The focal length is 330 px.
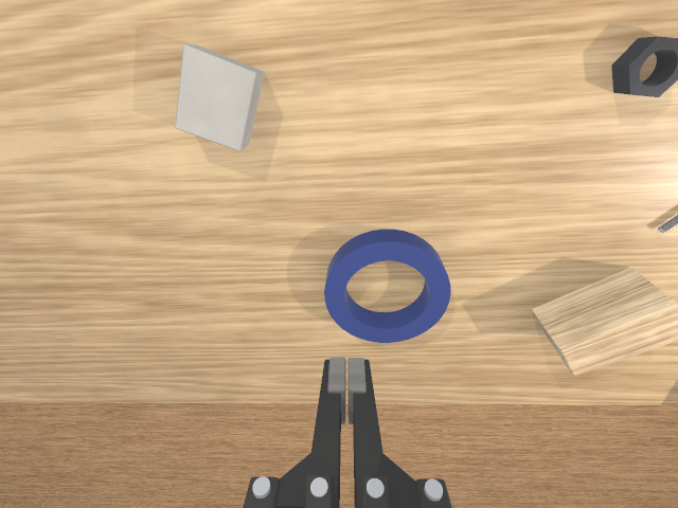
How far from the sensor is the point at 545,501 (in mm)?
2009

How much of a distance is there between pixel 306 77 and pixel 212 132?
7.8 centimetres

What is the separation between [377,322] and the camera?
327 millimetres

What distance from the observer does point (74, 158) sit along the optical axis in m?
0.276

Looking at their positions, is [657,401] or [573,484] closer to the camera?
[657,401]

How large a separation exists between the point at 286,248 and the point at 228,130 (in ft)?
0.372

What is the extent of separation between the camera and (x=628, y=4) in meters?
0.208

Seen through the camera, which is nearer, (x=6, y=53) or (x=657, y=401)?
(x=6, y=53)

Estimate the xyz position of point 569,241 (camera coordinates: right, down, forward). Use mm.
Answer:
(200, -11, 290)

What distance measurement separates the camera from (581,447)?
1.726 meters

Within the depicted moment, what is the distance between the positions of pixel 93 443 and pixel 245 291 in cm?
235.6

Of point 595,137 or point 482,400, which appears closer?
point 595,137

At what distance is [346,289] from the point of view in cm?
32.8

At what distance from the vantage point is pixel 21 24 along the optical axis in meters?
0.230

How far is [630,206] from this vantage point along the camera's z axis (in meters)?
0.272

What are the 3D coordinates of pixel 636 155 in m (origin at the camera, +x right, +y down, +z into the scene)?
(0.224, -0.075, 0.252)

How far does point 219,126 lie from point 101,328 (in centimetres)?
28.7
